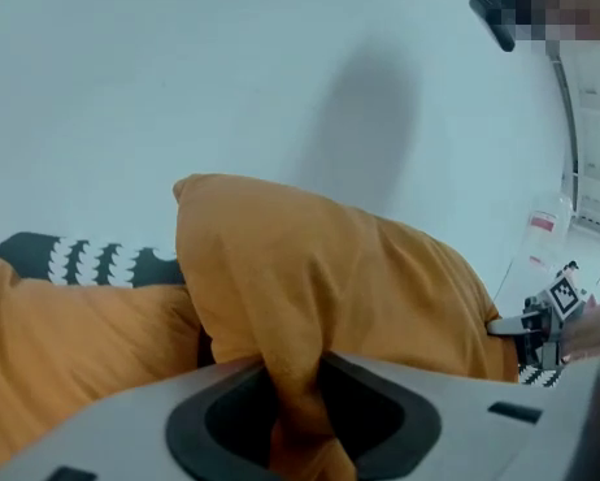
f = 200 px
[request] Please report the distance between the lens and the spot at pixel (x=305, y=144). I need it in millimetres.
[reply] 353 millimetres
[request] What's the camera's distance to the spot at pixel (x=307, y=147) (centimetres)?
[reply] 35.5 centimetres
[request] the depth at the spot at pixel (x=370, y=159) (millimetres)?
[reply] 402 millimetres
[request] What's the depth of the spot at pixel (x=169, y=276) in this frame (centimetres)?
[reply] 26.7 centimetres
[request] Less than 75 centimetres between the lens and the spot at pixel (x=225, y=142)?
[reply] yes
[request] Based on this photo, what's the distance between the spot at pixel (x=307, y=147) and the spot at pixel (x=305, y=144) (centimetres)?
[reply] 0.5 centimetres
